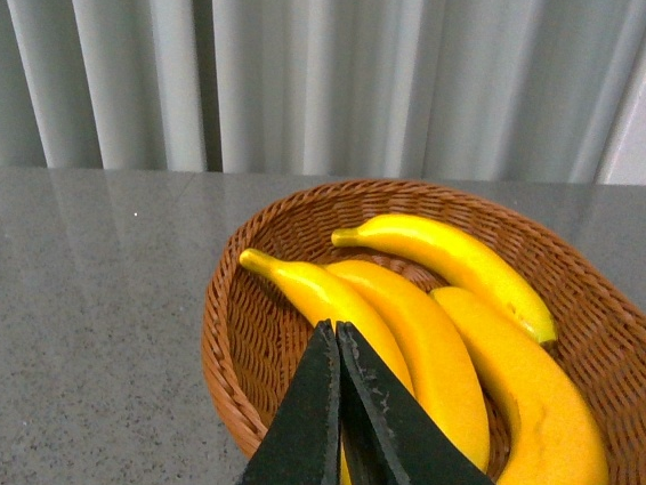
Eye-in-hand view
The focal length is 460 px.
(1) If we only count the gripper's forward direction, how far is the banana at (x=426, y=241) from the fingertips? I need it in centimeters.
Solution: 25.4
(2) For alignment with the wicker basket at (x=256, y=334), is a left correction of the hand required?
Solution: Yes
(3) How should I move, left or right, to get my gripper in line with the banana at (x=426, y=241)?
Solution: right
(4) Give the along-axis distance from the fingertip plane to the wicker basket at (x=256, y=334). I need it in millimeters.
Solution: 153
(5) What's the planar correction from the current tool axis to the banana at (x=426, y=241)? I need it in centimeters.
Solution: 11.4 right, 13.3 down
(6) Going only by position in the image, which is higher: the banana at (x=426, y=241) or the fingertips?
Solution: The banana at (x=426, y=241)
